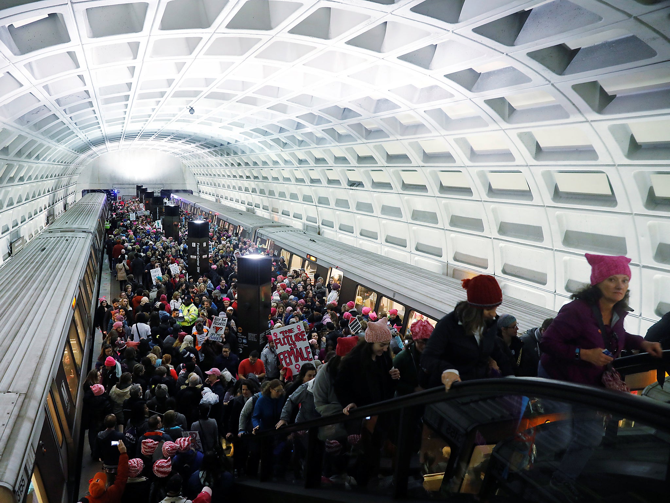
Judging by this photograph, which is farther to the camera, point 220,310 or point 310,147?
point 310,147

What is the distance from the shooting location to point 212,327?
9.95m

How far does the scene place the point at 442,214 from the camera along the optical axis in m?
14.5

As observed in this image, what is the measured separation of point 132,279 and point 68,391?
8.39 m

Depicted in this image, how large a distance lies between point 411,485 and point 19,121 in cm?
1685

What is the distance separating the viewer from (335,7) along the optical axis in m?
7.95

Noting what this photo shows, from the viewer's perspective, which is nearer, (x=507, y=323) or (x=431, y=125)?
(x=507, y=323)

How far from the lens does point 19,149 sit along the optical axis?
18.1 m

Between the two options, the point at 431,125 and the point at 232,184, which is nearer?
the point at 431,125

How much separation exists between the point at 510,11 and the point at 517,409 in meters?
6.50

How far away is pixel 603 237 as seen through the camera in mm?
10055

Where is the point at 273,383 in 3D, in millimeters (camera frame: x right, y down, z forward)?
(-724, 1542, 5352)

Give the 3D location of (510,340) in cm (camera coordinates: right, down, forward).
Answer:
(207, 105, 541)

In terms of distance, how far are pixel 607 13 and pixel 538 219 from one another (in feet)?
19.9

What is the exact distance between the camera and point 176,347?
375 inches

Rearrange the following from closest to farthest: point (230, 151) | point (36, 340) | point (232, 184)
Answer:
point (36, 340)
point (230, 151)
point (232, 184)

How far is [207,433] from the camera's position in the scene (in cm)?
638

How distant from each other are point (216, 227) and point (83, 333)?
23.3m

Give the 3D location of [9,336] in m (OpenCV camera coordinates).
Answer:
(-4.57, 1.19, 6.45)

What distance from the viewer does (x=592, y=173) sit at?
9766 mm

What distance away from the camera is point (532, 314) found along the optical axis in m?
9.12

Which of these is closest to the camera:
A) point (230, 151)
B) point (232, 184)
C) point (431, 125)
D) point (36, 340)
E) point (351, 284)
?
point (36, 340)

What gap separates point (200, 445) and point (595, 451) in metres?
5.55
